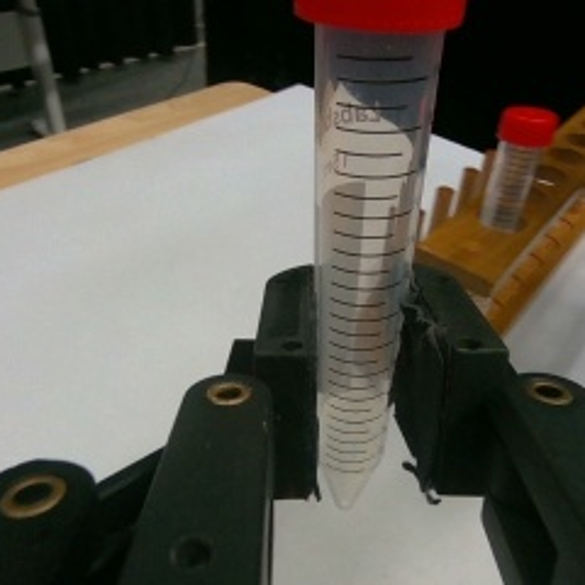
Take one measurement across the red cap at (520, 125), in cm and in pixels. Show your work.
Actual size ≈ 2.1 cm
Opposite edges: (500, 125), (556, 125)
Size in pixels = 556 - 500 = 56 px
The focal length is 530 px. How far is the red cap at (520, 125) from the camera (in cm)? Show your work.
Distance from the camera = focal length * actual size / size in pixels = 530 * 2.1 / 56 = 19.9 cm
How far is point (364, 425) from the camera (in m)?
0.10
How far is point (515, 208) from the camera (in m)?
0.23
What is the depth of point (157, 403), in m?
0.25
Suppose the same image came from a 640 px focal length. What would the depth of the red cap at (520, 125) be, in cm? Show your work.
Distance from the camera = focal length * actual size / size in pixels = 640 * 2.1 / 56 = 24.0 cm
